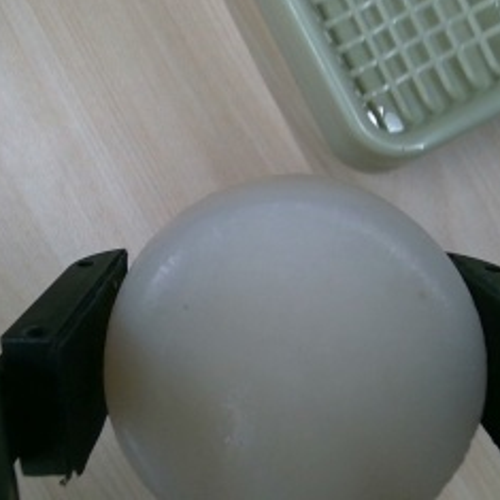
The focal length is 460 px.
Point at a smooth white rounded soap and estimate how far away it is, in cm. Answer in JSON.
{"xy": [296, 356], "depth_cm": 7.1}
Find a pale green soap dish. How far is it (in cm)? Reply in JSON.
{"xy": [413, 60], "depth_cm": 16.6}
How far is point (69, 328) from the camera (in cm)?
7.0
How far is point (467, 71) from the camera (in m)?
0.16
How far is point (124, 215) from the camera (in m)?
0.19
